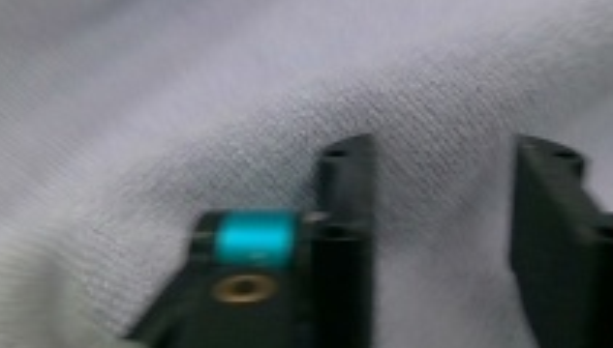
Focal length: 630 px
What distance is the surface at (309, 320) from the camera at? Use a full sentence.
The surface at (309, 320) lies at roughly 7.8 centimeters from the camera.
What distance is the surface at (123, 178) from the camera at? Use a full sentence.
The surface at (123, 178) lies at roughly 10.2 centimeters from the camera.
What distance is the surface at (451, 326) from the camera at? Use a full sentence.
The surface at (451, 326) lies at roughly 10.4 centimeters from the camera.
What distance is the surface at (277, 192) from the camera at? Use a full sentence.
The surface at (277, 192) lies at roughly 10.5 centimeters from the camera.
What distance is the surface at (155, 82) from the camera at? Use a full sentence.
The surface at (155, 82) lies at roughly 12.7 centimeters from the camera.
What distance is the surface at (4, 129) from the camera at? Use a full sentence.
The surface at (4, 129) lies at roughly 12.2 centimeters from the camera.
